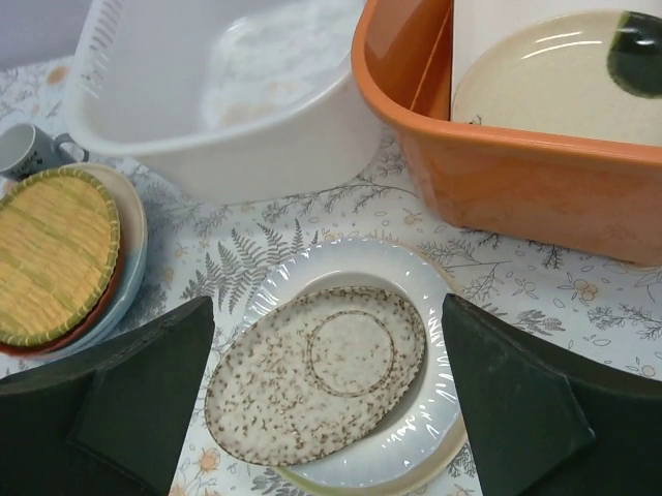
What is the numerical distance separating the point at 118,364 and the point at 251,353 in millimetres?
243

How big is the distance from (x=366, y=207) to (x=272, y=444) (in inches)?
8.79

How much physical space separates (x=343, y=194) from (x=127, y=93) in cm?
23.9

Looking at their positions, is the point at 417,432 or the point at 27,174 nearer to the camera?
the point at 417,432

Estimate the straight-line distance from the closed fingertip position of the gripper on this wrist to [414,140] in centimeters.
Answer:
12.3

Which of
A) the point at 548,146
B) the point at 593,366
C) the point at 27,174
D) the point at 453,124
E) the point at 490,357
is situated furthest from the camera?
the point at 27,174

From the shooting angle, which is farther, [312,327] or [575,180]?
[312,327]

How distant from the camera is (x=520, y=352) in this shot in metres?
0.091

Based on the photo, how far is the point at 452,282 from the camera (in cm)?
33.6

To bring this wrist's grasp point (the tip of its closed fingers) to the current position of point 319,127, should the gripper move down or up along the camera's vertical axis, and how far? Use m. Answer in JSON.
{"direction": "up", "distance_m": 0.111}

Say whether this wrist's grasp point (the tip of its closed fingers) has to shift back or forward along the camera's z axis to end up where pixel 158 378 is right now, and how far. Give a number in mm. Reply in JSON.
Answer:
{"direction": "back", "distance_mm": 49}

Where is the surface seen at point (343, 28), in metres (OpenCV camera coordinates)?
(0.015, -0.273, 0.491)

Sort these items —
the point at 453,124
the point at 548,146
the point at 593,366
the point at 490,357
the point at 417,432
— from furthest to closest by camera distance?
the point at 417,432 > the point at 453,124 > the point at 548,146 > the point at 490,357 > the point at 593,366

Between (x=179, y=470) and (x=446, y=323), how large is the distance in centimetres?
32.0

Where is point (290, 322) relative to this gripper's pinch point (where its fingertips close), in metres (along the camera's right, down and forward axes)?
(-0.032, 0.037, 0.178)

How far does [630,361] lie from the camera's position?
0.286 metres

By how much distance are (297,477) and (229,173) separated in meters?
0.252

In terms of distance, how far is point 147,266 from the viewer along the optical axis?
449 mm

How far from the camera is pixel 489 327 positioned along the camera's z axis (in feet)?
0.360

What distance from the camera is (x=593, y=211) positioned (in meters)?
0.235

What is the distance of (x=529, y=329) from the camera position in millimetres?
313

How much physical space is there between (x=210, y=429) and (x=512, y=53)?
14.06 inches

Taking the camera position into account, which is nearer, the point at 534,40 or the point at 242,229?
the point at 534,40

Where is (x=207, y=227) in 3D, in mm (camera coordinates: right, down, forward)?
(-135, -27, 443)

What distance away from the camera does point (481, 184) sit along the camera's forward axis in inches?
9.82

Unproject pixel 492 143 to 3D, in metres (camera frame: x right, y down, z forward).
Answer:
(0.077, -0.052, 0.193)

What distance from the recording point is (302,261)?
0.345 metres
